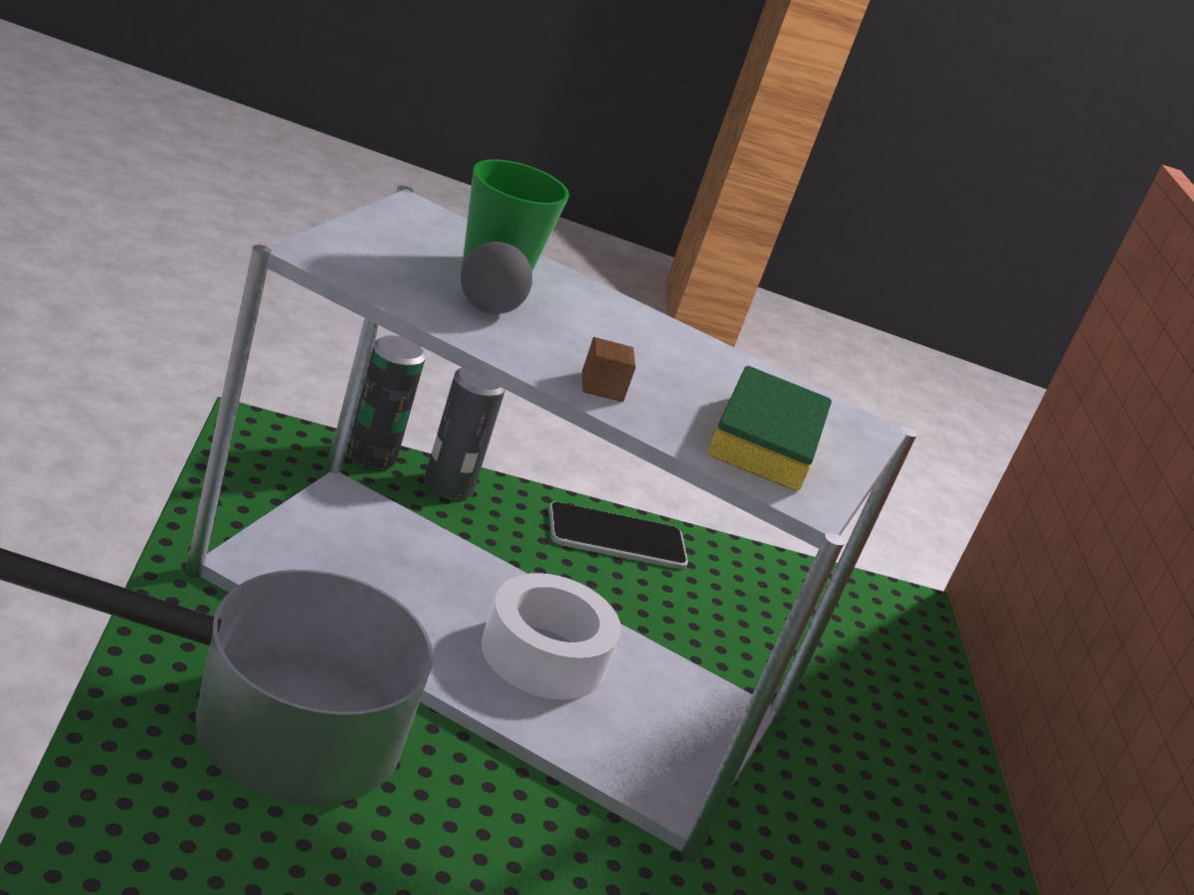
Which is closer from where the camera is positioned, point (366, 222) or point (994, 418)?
point (366, 222)

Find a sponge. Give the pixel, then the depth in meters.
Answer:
(770,428), 1.145 meters

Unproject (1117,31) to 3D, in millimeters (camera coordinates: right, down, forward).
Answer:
(1300, -1039, 3881)

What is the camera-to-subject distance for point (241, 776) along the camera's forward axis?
3.835ft

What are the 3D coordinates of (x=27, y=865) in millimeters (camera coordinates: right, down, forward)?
(-386, 284, 1054)

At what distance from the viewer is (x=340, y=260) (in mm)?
1237

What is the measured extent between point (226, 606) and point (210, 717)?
8.7cm

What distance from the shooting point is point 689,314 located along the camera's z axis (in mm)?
3861

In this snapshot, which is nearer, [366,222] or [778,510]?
[778,510]

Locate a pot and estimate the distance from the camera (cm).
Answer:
[293,660], 130.3 cm

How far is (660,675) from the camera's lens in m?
1.420

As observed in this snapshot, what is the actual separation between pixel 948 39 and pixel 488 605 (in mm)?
2961

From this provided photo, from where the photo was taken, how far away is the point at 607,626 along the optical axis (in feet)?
4.516

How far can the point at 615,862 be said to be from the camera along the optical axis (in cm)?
122.2

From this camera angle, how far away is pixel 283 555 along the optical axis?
1404 mm

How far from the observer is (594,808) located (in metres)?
1.266

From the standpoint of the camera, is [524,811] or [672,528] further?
[672,528]

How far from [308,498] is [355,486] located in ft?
0.187

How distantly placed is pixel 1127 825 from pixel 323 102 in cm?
353.0
